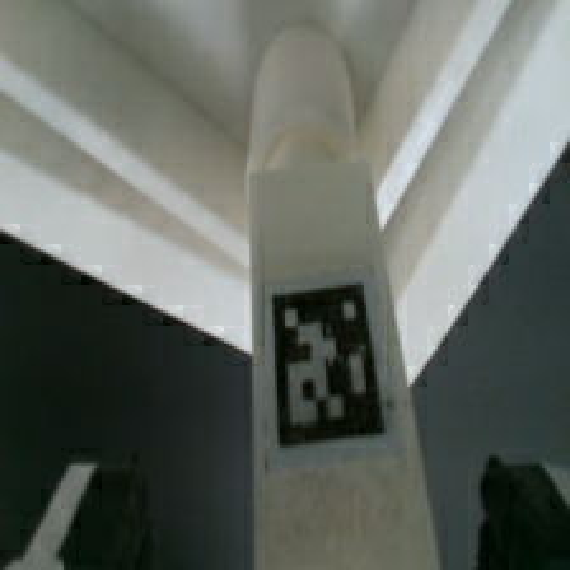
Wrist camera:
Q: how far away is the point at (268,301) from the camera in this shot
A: That's 0.083 m.
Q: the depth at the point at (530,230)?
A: 0.158 m, roughly.
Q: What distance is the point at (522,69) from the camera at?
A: The point at (522,69) sits about 0.099 m away.
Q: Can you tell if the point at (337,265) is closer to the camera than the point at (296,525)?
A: no
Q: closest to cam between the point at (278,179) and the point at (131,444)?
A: The point at (278,179), it seems.
